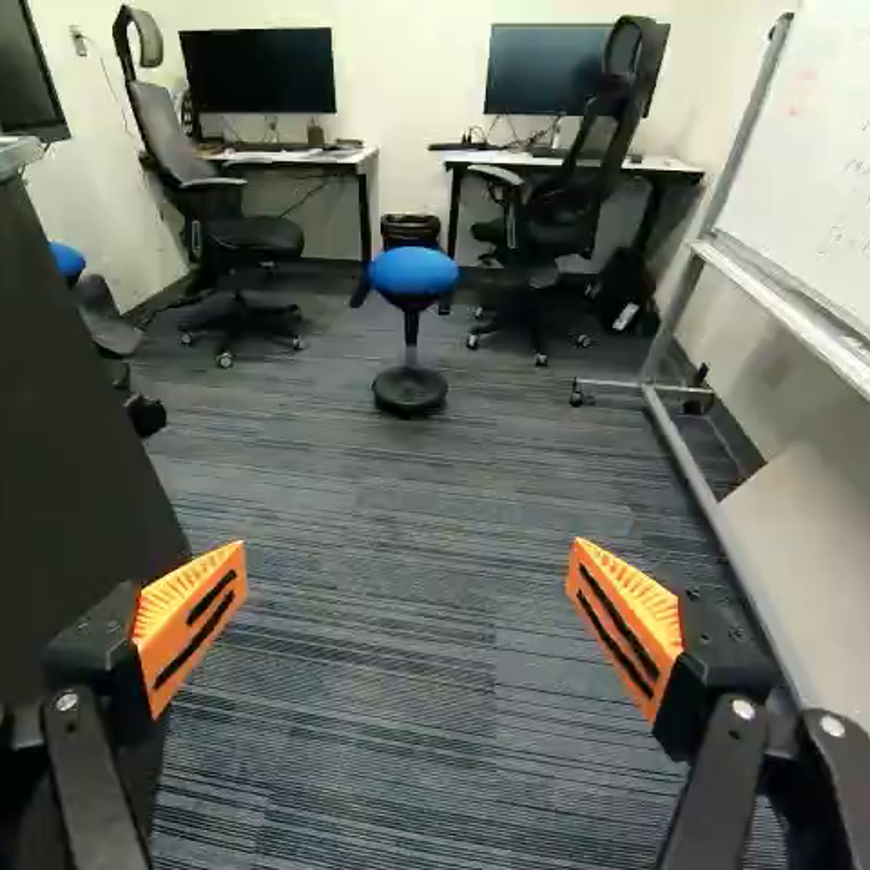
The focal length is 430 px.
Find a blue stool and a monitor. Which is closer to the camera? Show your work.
Blue stool: pixel (410, 280), depth ≈ 141.8 cm
Monitor: pixel (241, 71), depth ≈ 224.4 cm
Compare the depths: 141.8 < 224.4
Closer: blue stool
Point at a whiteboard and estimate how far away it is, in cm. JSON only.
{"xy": [845, 191], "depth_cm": 87.8}
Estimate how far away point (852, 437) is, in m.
0.980
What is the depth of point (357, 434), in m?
1.698
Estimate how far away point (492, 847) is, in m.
0.784
